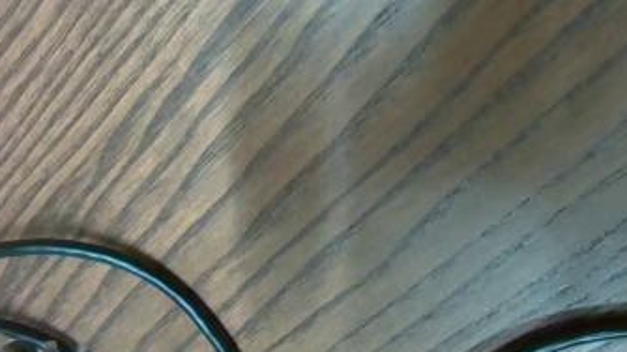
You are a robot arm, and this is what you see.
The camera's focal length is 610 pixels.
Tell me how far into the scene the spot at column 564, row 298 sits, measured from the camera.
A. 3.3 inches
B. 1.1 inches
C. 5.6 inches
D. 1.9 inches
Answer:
C
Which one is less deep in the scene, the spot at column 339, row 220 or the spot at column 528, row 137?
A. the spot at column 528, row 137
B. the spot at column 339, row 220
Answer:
A
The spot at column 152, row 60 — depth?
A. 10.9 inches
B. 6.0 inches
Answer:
B
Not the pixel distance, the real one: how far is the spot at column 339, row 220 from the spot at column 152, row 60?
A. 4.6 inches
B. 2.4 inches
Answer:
B
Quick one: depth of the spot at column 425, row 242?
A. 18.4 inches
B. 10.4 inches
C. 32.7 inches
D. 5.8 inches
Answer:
D
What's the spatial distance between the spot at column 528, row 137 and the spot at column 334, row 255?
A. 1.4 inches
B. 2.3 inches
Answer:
B
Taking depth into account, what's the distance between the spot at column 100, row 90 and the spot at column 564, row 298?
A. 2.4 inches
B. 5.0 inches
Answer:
B
